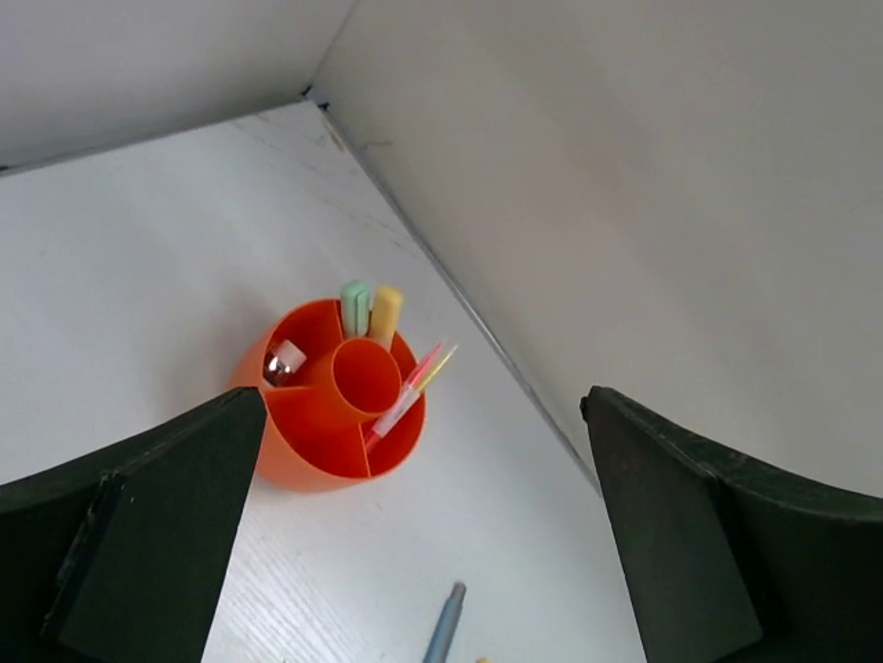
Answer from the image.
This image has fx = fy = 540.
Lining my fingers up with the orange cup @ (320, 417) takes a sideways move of 88mm to the left.
